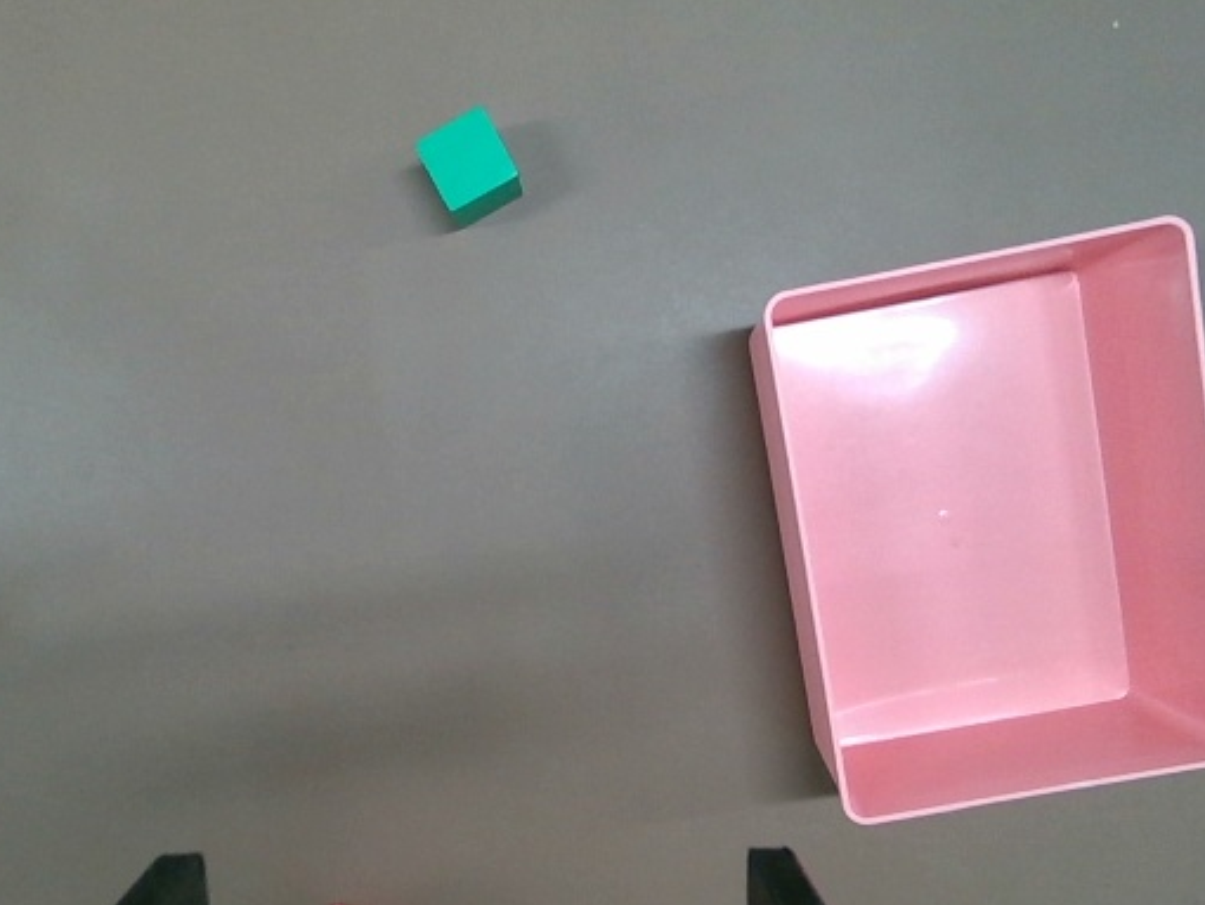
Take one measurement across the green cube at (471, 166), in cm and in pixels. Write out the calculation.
Physical size: about 4.8 cm
Endpoints: (435, 186), (503, 149)
Apparent size = sqrt((503 - 435)^2 + (186 - 149)^2) = 77 px
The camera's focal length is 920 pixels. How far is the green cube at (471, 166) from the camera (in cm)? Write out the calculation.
Distance = focal length * physical size / apparent size = 920 * 4.8 / 77 = 57.4 cm
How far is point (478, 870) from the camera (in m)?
0.667
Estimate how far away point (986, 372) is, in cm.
61.3
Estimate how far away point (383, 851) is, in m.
0.668
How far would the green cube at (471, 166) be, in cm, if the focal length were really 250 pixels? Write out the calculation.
Distance = focal length * physical size / apparent size = 250 * 4.8 / 77 = 15.6 cm
